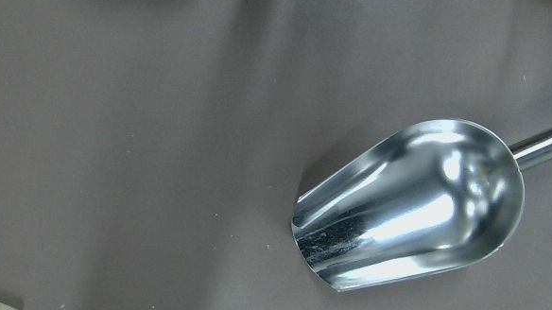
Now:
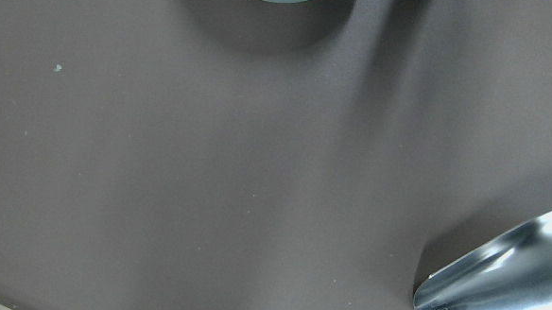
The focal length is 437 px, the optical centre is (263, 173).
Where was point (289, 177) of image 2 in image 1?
[166, 115]
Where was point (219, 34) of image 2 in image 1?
out of view
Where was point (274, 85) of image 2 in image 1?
[147, 25]
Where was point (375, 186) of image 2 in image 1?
[251, 120]
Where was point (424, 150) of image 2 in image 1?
[297, 82]
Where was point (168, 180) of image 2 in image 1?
[46, 125]
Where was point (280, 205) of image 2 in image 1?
[158, 143]
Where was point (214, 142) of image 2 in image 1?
[89, 84]
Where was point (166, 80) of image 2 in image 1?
[39, 25]
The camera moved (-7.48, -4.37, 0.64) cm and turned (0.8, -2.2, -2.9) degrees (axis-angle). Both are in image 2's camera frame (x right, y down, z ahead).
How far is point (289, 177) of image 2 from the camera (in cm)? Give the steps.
In image 1: (166, 115)
Lens distortion: small
Corrected for the turn = (166, 115) rotated by (-0.8, 2.2, 2.9) degrees = (186, 117)
Disparity in x = 186 − 289 = -103 px
Pixels from centre = 186 − 263 = -77 px
Depth = (focal length × move right − pixels from centre × move ahead) / disparity = (437 × (-7.48) − (-77) × 0.64) / (-103) = (-3268.76 − (-49.28)) / (-103) = -3219.48 / (-103) = 31.3 cm
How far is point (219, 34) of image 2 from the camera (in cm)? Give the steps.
In image 1: out of view, so can't triangulate
Depth by eye ≈ 32.0 cm
